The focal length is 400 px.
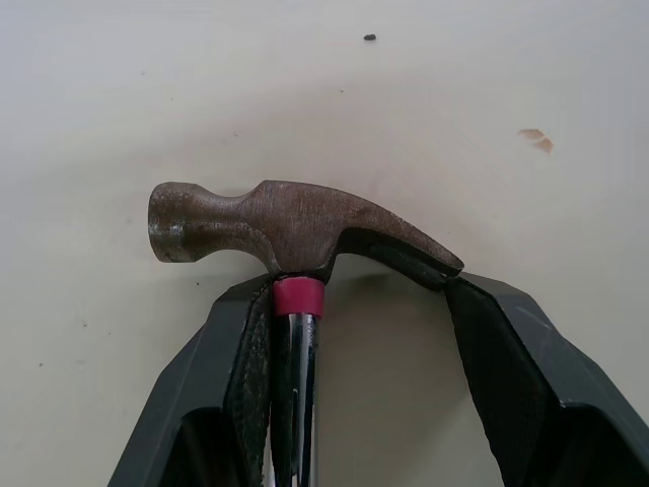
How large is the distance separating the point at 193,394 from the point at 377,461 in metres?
0.046

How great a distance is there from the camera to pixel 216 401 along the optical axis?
58 millimetres

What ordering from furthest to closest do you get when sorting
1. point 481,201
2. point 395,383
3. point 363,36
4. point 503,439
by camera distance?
point 363,36 → point 481,201 → point 395,383 → point 503,439

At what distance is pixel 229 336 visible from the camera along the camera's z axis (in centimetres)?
6.8

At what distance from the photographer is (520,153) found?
125 millimetres

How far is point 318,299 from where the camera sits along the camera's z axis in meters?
0.085

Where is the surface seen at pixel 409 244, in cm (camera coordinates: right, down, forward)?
(1.8, 0.0, 9.2)

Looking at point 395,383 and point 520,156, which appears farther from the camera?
point 520,156

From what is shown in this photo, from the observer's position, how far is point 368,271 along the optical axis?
109 millimetres

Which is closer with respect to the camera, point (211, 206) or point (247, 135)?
point (211, 206)

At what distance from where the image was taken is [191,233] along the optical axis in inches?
3.74

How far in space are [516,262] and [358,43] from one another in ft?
0.317

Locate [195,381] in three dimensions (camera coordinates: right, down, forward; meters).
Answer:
(-0.021, 0.021, 0.061)

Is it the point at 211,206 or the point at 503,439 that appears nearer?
the point at 503,439

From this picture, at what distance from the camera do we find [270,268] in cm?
9.2

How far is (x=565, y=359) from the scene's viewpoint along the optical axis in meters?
0.062

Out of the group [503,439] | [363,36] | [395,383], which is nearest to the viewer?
[503,439]

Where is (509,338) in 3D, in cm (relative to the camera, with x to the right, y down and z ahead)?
(3.1, 1.6, 6.8)

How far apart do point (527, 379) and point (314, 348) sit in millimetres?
39

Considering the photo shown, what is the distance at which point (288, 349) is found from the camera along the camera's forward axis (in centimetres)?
7.9

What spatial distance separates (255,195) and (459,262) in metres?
0.052

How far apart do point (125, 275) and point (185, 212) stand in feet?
0.100

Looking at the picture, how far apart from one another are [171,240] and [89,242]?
36mm
